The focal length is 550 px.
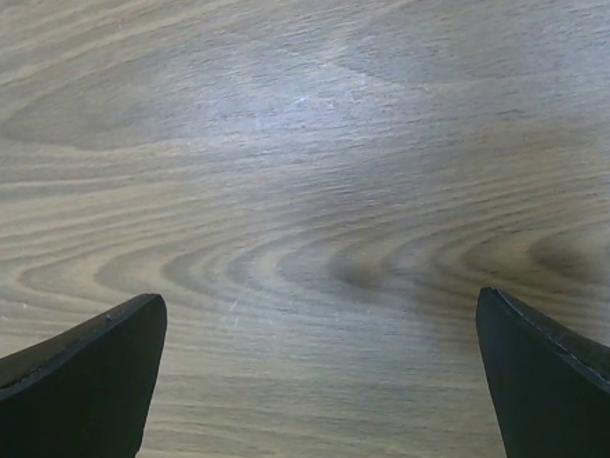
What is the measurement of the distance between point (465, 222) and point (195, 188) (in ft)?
0.326

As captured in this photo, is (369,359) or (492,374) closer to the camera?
(492,374)

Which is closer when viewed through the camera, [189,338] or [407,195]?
[407,195]

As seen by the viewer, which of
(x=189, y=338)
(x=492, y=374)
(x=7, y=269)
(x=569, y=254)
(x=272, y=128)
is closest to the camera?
(x=492, y=374)

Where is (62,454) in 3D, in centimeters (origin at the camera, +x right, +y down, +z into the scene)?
(-4.2, 4.0, 9.7)

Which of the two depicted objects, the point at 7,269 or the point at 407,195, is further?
the point at 7,269

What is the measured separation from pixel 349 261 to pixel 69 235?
0.124 m

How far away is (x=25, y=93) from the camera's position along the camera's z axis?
9.06 inches

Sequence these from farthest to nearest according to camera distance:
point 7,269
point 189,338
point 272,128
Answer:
point 7,269 → point 189,338 → point 272,128

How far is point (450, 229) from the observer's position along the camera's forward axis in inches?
6.75

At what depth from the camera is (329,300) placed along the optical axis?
19.2cm

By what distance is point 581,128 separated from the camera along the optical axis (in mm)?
151

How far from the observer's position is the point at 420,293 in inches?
7.03

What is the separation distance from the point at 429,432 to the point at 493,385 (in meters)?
0.061

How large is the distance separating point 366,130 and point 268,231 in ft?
0.166

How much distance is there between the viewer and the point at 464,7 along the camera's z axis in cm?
15.8

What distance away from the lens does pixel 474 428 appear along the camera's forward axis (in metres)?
0.179

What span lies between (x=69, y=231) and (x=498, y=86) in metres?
0.178

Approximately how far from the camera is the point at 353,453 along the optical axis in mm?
199

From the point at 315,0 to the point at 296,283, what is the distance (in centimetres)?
9.5

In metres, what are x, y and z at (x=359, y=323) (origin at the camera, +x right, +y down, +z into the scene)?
(0.019, 0.033, 0.189)

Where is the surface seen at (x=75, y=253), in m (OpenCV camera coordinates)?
(-0.096, 0.010, 0.235)

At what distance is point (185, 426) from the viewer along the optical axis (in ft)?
0.749
